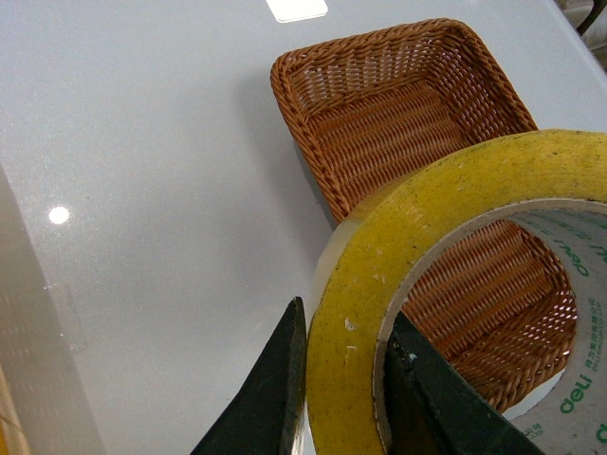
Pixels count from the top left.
In the depth comparison of the spot at pixel (31,354) and the spot at pixel (477,254), the closer one is the spot at pixel (31,354).
The spot at pixel (30,51) lies at roughly 369mm from the camera.
The spot at pixel (216,123) has a depth from the camera of 388mm.
